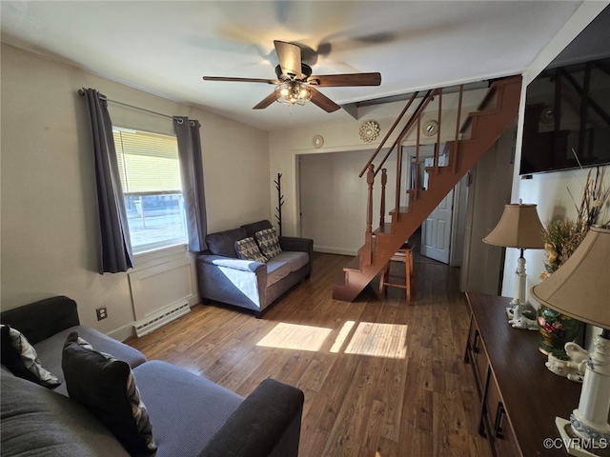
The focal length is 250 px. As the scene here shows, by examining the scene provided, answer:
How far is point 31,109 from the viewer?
1793 mm

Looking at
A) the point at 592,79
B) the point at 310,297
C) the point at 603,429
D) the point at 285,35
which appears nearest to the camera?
the point at 603,429

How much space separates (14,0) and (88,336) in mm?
1948

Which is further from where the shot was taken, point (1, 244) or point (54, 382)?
point (1, 244)

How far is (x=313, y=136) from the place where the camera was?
164 inches

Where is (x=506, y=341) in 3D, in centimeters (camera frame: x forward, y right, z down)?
(133, 108, 60)

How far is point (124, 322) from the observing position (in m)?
2.42

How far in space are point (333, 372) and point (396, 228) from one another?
1738 mm

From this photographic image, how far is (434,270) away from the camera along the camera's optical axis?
4270mm

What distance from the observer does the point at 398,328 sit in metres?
2.57

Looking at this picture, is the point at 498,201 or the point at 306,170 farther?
the point at 306,170

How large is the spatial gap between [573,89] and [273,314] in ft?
9.75

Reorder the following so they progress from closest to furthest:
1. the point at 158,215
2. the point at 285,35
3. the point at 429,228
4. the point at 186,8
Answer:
the point at 186,8
the point at 285,35
the point at 158,215
the point at 429,228

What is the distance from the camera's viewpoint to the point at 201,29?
1.57 metres

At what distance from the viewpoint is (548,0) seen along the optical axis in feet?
4.55

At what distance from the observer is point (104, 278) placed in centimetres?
226

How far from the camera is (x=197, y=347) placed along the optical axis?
2.34m

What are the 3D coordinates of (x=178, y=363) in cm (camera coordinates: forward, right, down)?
(211, -108, 115)

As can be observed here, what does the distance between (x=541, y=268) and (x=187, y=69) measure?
3096 millimetres

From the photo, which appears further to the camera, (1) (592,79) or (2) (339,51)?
(2) (339,51)

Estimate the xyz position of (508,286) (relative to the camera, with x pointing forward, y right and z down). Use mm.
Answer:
(2283, 1874, 531)

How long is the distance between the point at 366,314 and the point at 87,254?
2.81 m

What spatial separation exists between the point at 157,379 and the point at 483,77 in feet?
11.7
